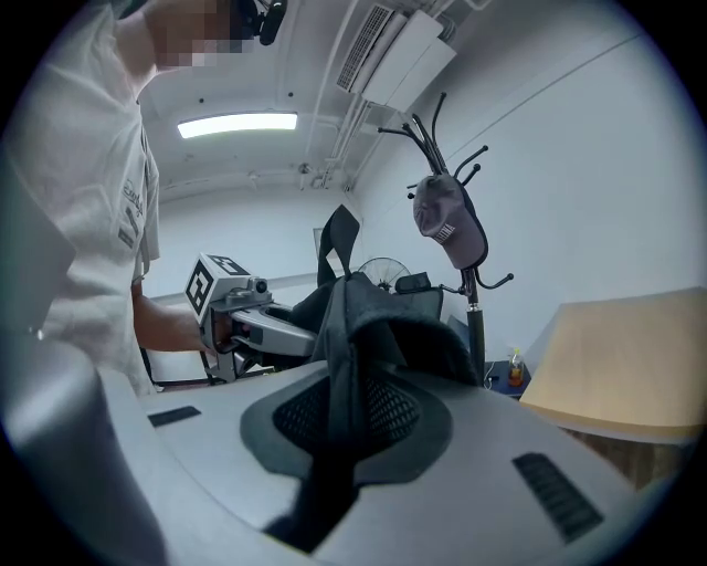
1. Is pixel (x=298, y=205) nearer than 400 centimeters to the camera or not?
yes
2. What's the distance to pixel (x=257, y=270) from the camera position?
Looks like 227.9 centimeters.
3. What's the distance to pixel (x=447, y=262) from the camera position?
The camera is 151.6 centimeters from pixel (x=447, y=262).
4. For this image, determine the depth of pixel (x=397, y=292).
Its depth is about 161.8 centimeters.
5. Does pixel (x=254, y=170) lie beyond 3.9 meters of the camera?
no
